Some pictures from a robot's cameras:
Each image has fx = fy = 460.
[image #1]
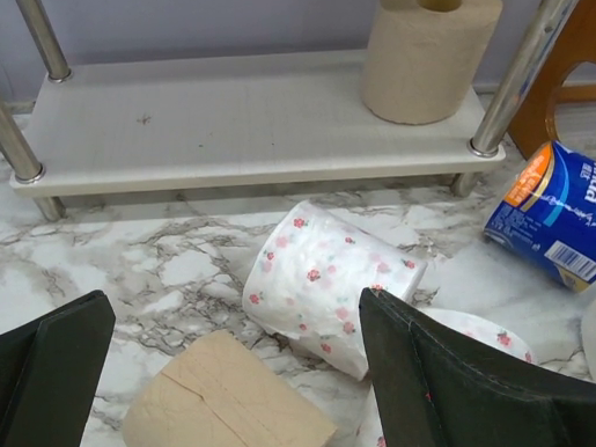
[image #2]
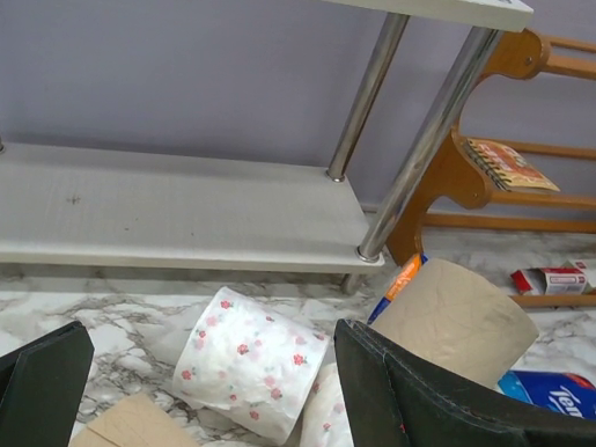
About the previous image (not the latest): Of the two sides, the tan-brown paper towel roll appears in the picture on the right.
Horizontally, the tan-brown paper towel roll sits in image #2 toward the right.
